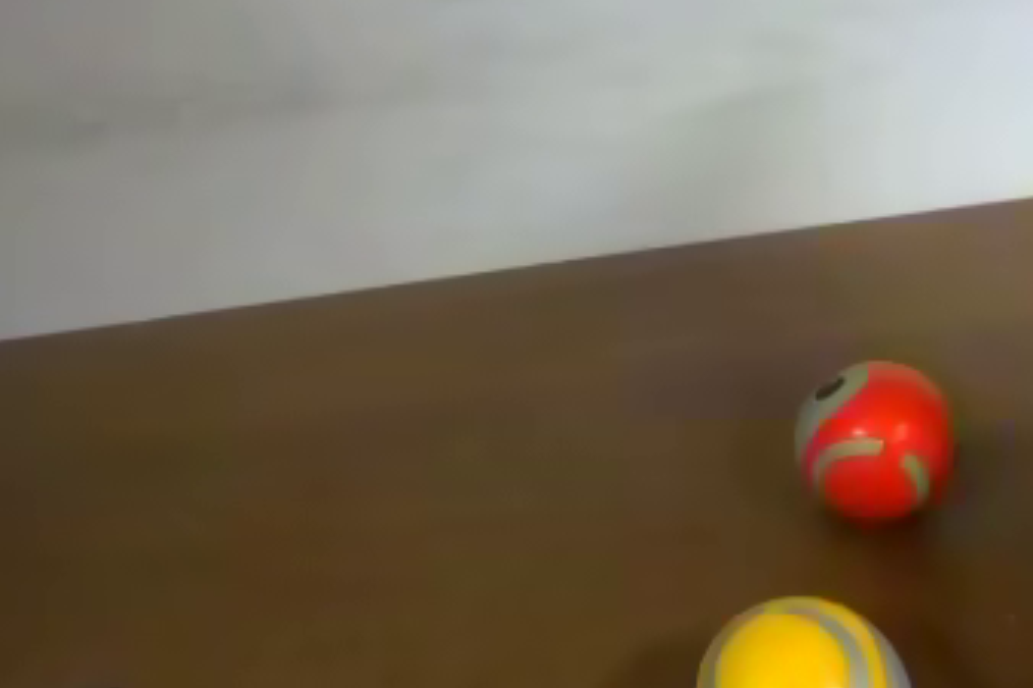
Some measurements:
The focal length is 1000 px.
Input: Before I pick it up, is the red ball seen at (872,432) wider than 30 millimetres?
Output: yep
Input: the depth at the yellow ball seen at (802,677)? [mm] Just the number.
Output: 250
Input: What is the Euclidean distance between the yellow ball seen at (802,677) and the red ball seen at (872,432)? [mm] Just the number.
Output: 122
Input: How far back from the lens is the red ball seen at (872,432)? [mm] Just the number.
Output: 349
